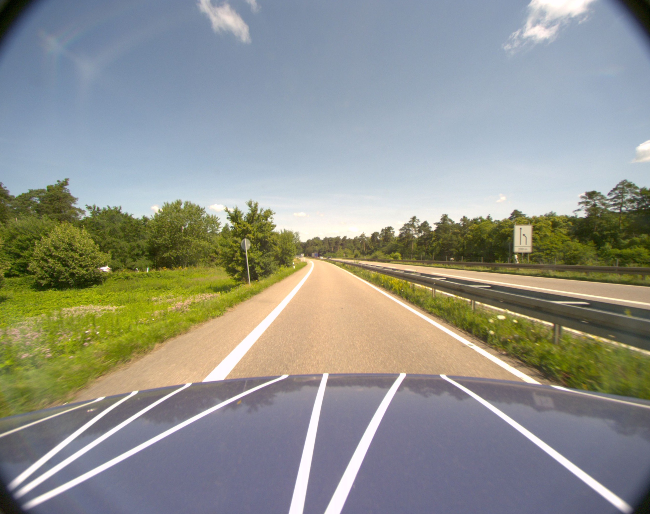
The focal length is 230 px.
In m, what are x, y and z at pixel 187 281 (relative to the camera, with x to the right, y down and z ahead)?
(-14.61, 2.36, 24.02)

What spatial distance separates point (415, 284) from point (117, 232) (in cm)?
5245

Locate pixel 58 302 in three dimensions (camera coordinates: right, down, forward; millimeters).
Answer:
(-20810, 3350, 17719)

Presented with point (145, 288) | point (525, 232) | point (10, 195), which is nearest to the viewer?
point (525, 232)

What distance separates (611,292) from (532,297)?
3434mm

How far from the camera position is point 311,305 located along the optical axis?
26.3 feet

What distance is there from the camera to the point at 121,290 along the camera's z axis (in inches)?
829

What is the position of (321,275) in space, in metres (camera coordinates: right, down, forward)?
(-0.41, 1.43, 20.46)

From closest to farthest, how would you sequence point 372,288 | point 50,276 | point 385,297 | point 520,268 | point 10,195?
point 385,297
point 372,288
point 520,268
point 50,276
point 10,195

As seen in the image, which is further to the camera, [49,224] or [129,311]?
[49,224]

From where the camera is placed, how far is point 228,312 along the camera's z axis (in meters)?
7.18

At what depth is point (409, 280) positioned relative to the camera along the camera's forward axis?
8.64 metres

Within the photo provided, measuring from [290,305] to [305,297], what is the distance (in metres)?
1.51

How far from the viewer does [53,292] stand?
20.5 metres

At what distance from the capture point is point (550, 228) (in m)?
62.6

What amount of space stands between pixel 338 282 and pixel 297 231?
24834 mm

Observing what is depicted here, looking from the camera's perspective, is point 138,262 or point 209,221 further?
point 209,221

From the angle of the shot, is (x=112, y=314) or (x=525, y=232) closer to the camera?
(x=112, y=314)

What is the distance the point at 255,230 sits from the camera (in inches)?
706

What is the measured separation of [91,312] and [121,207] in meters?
41.0

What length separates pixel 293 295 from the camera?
35.3 ft

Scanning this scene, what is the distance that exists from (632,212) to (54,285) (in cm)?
11344

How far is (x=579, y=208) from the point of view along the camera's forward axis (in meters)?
65.4
